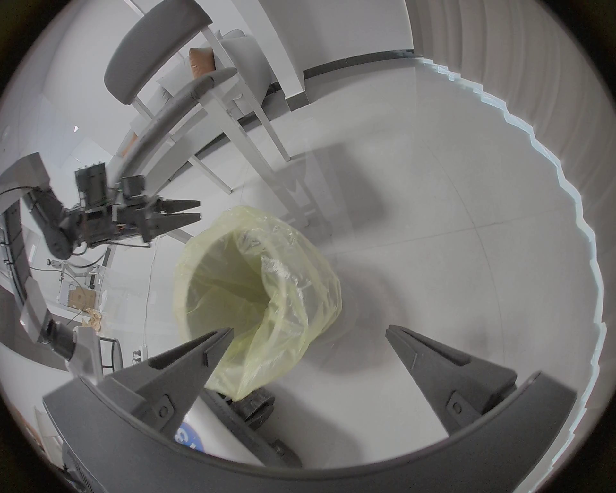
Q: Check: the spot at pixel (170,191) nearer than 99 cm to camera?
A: nope
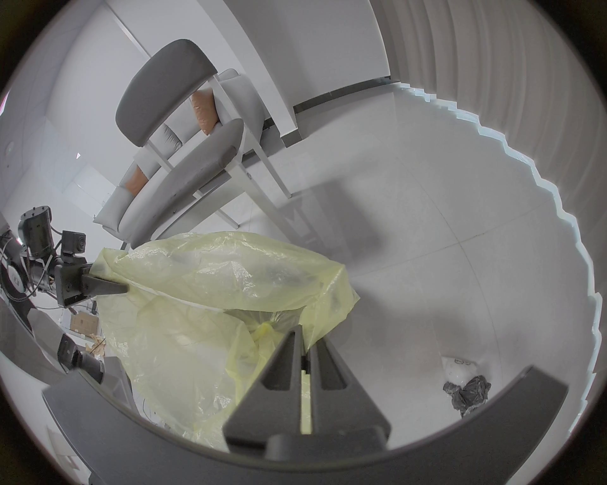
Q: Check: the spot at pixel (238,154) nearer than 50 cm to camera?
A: yep
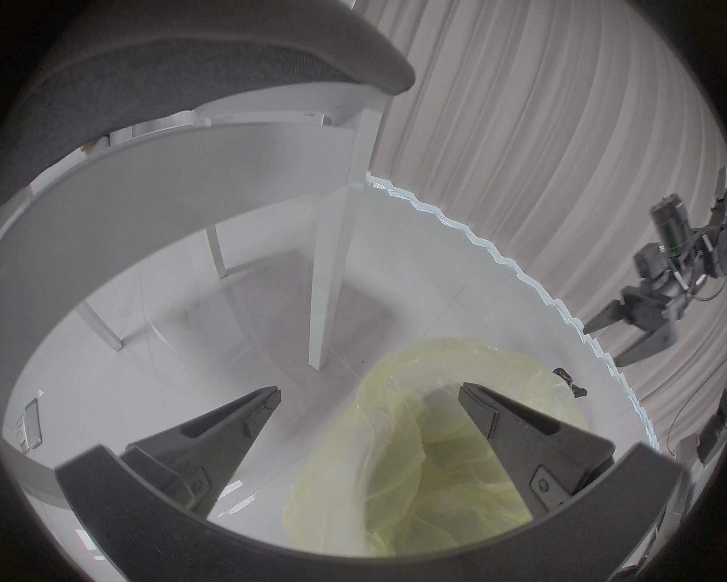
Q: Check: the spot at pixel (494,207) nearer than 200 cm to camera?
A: yep
